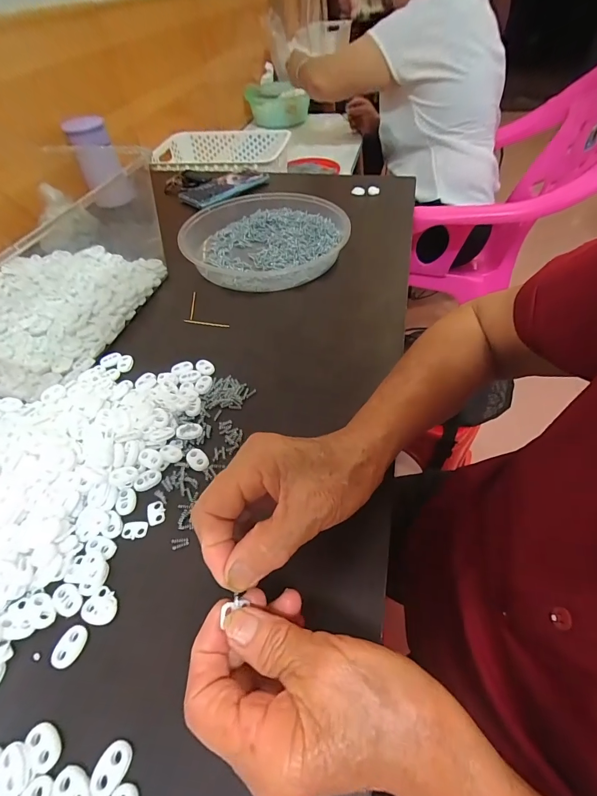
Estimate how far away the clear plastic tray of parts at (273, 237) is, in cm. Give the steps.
Opposite edges: (177, 238), (349, 238)
True size ≈ 24.7 cm
Size in pixels = 349 − 177 = 172 px
Focal length ≈ 360 px
Distance from the camera = focal length × true size ÷ size in pixels = 360 × 24.7 ÷ 172 = 51.7 cm
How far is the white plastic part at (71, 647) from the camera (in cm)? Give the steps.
Opposite edges: (84, 626), (55, 668)
True size ≈ 3.2 cm
Size in pixels = √((84 − 55)² + (668 − 626)²) = 51 px
Distance from the camera = focal length × true size ÷ size in pixels = 360 × 3.2 ÷ 51 = 22.6 cm
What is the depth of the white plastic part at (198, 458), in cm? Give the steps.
Opposite edges: (185, 459), (208, 460)
True size ≈ 2.0 cm
Size in pixels = √((208 − 185)² + (460 − 459)²) = 23 px
Distance from the camera = focal length × true size ÷ size in pixels = 360 × 2.0 ÷ 23 = 31.3 cm
